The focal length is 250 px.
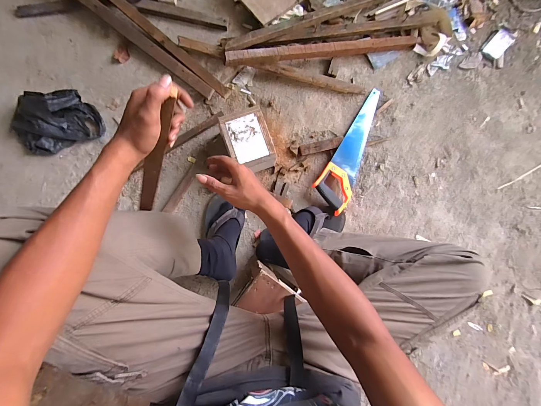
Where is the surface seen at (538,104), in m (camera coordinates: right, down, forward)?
(0.942, -0.347, 0.887)

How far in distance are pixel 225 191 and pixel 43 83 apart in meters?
0.687

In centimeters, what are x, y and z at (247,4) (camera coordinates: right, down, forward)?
(-6.7, -58.3, 73.9)

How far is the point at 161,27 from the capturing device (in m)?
0.746

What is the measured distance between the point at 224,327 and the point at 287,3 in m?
0.881

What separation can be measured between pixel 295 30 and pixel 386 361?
2.833ft

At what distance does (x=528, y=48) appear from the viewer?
2.931 ft

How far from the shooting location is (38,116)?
0.636 metres

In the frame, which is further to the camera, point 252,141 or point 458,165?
point 458,165

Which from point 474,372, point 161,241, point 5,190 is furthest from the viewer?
point 474,372

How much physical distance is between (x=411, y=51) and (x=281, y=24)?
468 mm

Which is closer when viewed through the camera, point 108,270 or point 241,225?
point 108,270

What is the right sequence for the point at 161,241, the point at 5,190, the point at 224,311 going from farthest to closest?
the point at 5,190, the point at 161,241, the point at 224,311

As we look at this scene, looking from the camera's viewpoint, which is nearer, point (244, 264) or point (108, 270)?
point (108, 270)

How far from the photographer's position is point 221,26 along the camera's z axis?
2.474ft

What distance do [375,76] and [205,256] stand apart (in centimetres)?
78.6

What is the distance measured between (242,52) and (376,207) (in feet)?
2.045

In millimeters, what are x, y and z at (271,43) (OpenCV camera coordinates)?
(2, -484, 763)

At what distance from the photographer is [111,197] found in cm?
32.1

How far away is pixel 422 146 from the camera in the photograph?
33.29 inches

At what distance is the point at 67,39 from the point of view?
718 millimetres

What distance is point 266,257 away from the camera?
2.192 feet

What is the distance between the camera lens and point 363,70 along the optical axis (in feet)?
2.780
